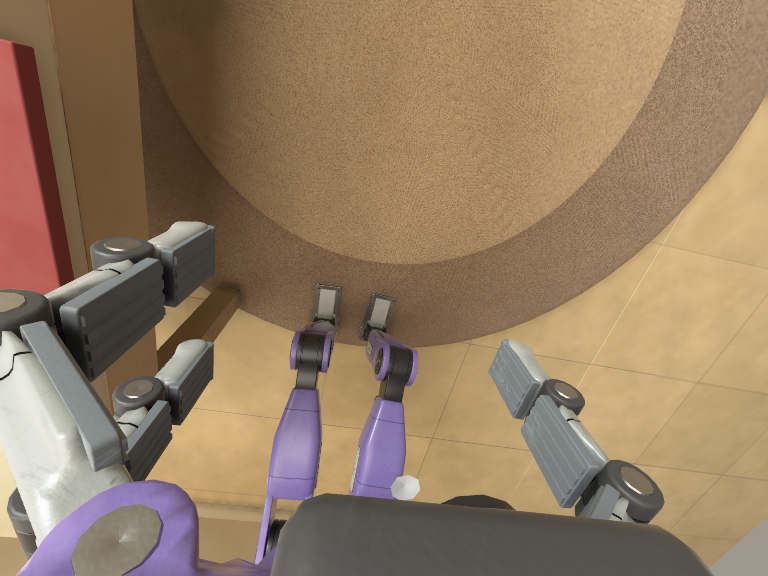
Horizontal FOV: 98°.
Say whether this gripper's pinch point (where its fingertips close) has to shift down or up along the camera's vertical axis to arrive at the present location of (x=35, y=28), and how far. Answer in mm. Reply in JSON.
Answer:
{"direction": "up", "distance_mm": 255}

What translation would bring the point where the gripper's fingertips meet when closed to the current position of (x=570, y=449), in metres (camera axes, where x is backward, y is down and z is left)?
(0.047, 0.030, -0.068)

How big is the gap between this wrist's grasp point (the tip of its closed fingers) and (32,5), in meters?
0.430

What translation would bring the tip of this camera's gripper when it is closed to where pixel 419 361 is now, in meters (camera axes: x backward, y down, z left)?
(-1.252, 0.287, -0.158)

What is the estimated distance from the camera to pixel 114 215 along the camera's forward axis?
0.450 metres

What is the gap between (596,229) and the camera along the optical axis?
1.170m

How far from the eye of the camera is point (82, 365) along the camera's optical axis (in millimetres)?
75

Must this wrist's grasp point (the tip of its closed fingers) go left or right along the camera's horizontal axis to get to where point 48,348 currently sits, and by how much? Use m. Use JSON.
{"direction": "left", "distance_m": 0.049}

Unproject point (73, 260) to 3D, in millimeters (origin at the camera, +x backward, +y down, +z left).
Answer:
(-395, -32, 365)

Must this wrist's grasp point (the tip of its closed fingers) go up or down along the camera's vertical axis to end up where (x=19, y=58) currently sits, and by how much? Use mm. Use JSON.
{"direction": "up", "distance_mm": 202}

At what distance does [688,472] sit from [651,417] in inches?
21.56

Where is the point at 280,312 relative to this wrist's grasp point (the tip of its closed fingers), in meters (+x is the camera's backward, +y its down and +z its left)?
(-1.102, 0.071, 0.377)

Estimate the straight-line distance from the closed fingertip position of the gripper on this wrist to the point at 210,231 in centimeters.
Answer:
7.4

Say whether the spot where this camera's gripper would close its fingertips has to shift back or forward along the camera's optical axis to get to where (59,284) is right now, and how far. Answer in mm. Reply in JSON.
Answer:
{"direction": "forward", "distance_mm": 193}

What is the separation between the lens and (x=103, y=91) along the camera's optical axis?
39.3 centimetres

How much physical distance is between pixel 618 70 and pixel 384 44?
2.205ft

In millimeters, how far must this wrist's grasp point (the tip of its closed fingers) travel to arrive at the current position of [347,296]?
1093

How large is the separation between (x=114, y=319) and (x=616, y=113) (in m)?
1.314

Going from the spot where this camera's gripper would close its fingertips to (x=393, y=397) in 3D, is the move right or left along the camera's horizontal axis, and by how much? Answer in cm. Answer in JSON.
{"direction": "right", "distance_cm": 3.2}

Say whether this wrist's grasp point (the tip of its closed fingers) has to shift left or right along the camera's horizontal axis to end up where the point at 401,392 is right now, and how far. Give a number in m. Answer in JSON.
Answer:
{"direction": "right", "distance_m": 0.051}
